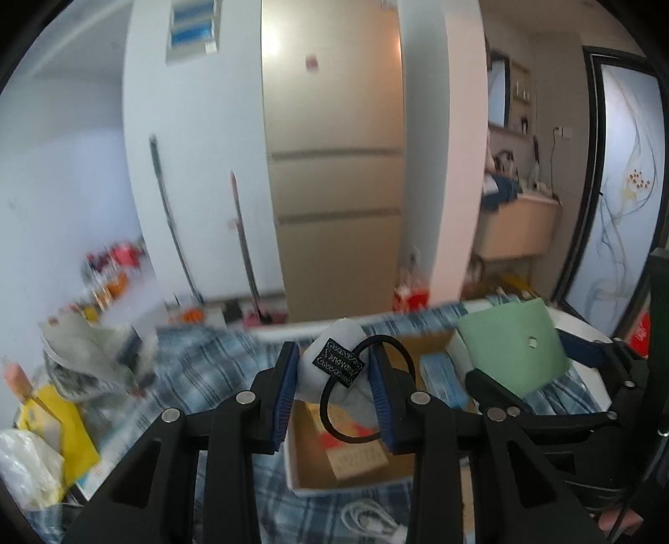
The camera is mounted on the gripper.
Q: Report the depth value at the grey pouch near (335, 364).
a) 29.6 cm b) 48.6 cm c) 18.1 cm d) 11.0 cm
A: d)
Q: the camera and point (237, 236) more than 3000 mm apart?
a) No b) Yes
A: a)
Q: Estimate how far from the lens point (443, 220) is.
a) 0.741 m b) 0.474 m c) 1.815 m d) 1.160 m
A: d)
